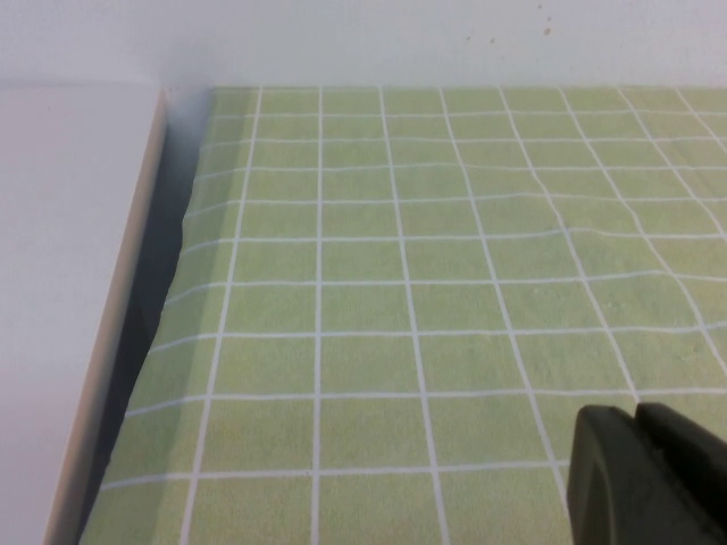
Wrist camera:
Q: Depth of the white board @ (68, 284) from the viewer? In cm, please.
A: 38.5 cm from the camera.
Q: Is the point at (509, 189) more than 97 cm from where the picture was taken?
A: No
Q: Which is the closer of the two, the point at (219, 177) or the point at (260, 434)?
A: The point at (260, 434), I think.
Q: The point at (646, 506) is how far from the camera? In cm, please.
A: Roughly 7.9 cm from the viewpoint.
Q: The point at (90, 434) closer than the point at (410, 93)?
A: Yes
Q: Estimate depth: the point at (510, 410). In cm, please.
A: Depth: 32.3 cm.
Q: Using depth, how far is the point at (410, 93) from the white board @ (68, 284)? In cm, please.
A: Close to 33.7 cm.
